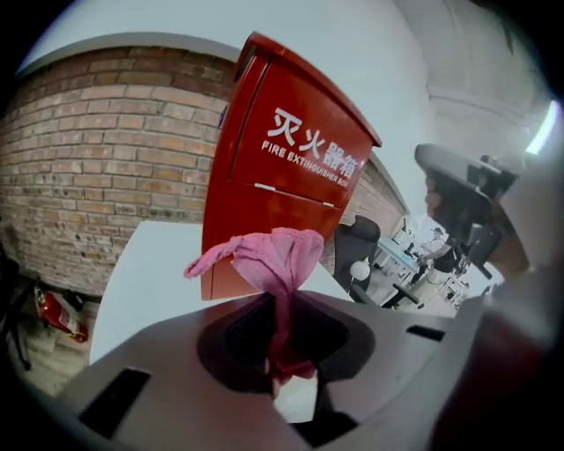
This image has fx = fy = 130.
From where the picture was taken, the pink cloth at <275, 257> is about 101 millimeters away.
The distance between the camera and point <384, 141> comes out to 661 millimeters.
Looking at point <290, 218> and point <298, 141>, what sits nearer the lens is point <298, 141>.
Measured from the camera, point <225, 262> is 252 millimeters away.
Point <301, 120> appears at a camera distance of 170 millimeters.
Seen from the camera, point <205, 144> lies at a depth of 424 millimeters.
